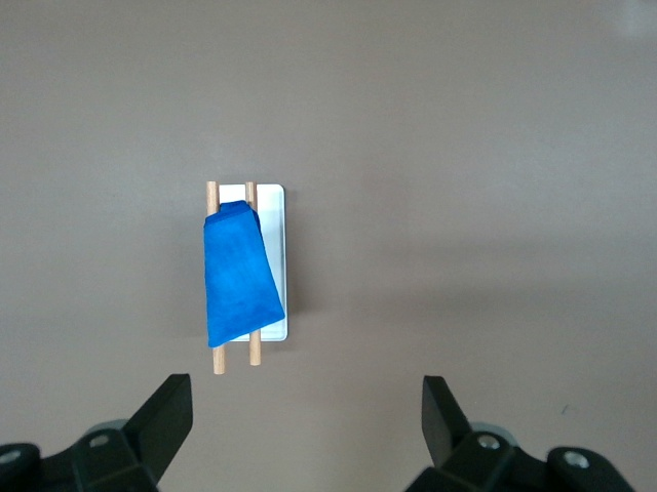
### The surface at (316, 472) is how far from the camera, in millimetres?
647 millimetres

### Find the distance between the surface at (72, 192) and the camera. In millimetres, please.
607 millimetres

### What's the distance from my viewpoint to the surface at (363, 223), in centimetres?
61 centimetres

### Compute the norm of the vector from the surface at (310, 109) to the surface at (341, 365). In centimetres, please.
40 centimetres

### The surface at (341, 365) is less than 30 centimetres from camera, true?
no

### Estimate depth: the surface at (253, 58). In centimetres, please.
59 centimetres

